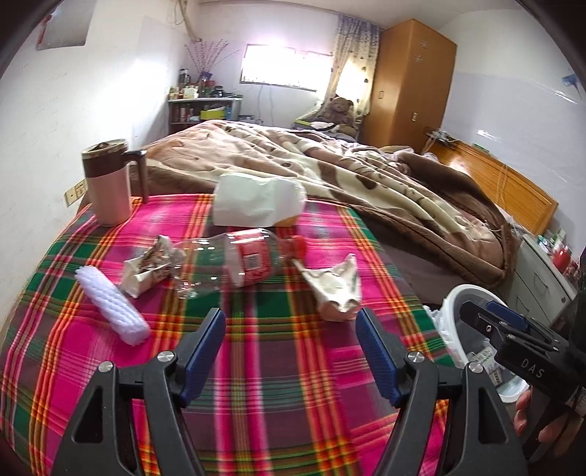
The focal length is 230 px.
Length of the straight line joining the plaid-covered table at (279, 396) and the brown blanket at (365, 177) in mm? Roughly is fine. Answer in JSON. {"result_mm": 732}
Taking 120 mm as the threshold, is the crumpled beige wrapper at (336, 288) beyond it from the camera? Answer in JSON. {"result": true}
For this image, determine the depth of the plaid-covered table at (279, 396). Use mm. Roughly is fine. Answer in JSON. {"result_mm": 162}
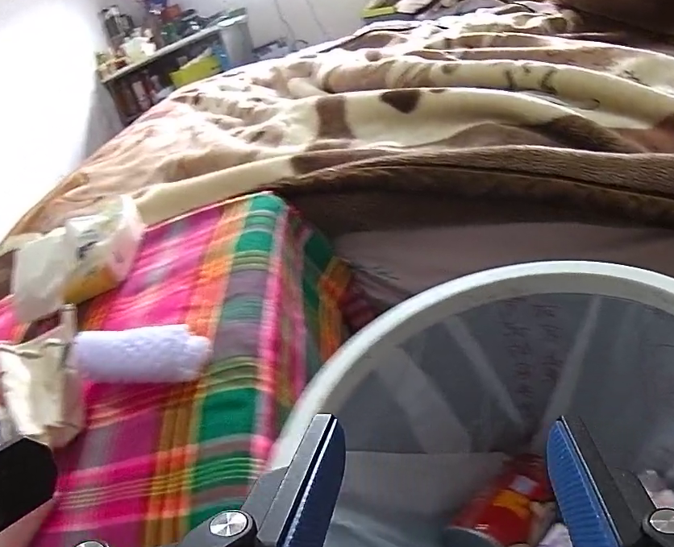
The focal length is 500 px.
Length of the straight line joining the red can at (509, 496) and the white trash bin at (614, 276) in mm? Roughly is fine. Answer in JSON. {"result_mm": 144}
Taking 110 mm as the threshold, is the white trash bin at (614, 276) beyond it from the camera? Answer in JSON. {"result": true}
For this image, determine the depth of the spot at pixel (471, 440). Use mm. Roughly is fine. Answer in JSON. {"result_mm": 318}
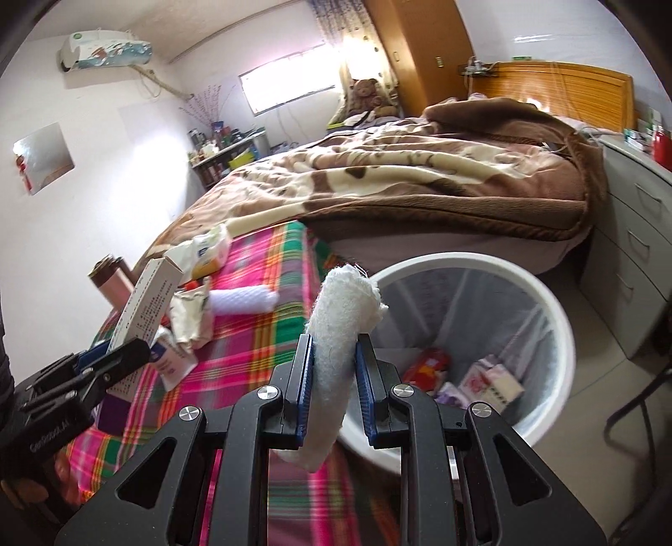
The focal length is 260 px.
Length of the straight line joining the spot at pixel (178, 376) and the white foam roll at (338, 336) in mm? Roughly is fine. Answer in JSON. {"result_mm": 263}
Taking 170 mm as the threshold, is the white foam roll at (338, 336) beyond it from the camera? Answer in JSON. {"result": false}
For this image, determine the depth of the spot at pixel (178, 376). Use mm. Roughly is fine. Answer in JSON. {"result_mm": 265}
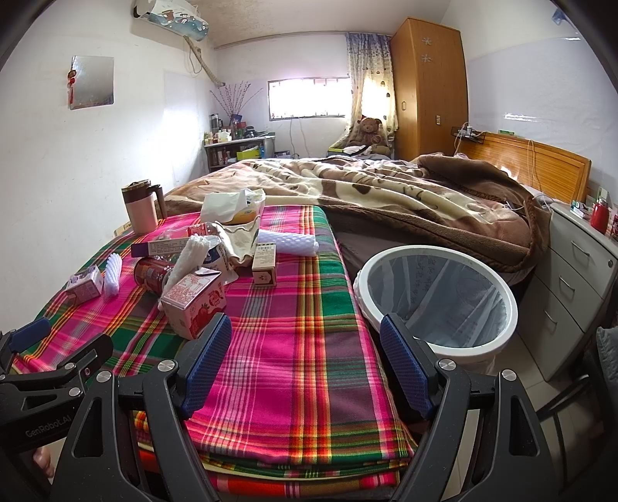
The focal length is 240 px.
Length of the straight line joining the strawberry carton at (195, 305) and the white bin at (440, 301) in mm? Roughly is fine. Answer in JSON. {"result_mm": 398}
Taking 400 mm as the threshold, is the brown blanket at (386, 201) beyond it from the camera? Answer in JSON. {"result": true}
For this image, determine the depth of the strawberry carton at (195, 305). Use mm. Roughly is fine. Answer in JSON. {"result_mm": 218}
